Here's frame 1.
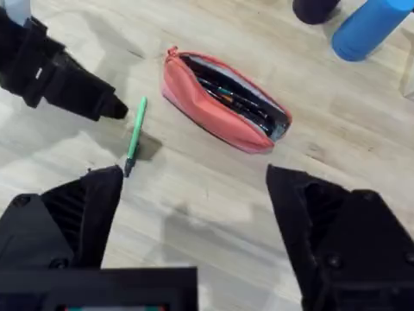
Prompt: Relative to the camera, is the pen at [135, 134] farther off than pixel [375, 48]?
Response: No.

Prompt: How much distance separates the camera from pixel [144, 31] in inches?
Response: About 22.8 inches.

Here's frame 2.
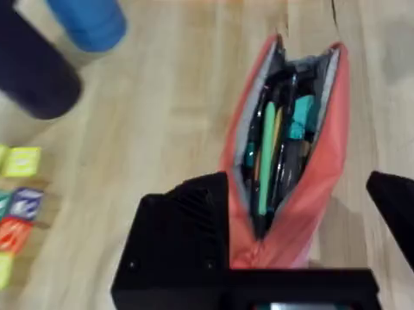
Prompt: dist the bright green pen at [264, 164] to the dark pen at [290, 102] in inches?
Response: About 2.8 inches.

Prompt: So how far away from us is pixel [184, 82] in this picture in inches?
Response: About 14.7 inches.

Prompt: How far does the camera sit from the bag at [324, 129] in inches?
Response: About 9.8 inches.

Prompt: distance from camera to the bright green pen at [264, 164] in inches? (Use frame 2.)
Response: About 11.3 inches.

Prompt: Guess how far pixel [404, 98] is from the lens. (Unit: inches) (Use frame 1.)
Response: About 23.9 inches.

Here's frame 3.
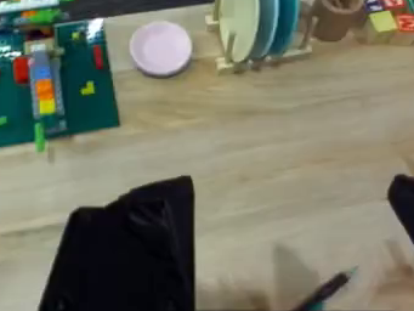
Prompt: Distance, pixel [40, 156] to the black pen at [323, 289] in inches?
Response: About 14.0 inches.

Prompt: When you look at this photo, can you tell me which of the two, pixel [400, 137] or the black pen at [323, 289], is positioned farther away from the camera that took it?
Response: Pixel [400, 137].

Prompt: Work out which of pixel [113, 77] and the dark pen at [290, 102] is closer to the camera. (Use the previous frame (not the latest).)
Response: The dark pen at [290, 102].

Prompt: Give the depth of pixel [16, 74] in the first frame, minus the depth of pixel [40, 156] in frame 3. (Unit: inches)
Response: -9.5 inches.

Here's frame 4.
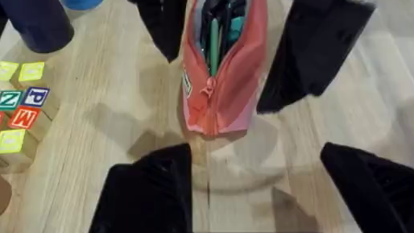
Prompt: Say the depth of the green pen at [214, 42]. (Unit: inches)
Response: About 15.2 inches.

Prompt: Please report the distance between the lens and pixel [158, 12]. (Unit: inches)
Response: About 9.5 inches.

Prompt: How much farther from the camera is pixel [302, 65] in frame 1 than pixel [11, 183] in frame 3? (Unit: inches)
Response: 3.8 inches.

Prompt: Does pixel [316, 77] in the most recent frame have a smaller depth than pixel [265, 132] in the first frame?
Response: Yes.

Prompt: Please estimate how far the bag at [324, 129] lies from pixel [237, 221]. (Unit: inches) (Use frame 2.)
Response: About 4.0 inches.

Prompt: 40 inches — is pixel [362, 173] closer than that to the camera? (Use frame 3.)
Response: Yes.

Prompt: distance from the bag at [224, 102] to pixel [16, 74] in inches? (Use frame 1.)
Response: About 12.0 inches.

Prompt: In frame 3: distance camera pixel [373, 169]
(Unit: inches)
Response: About 21.3 inches.

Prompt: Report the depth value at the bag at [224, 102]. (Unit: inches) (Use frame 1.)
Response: About 20.0 inches.

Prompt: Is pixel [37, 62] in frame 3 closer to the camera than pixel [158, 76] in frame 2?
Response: No.

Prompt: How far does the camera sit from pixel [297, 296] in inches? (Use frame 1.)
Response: About 20.8 inches.

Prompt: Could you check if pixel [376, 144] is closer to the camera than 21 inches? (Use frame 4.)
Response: Yes.

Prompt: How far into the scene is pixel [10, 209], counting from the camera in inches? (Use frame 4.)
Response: About 12.2 inches.

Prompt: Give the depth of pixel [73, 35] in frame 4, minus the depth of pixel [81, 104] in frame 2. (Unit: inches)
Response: 3.1 inches.

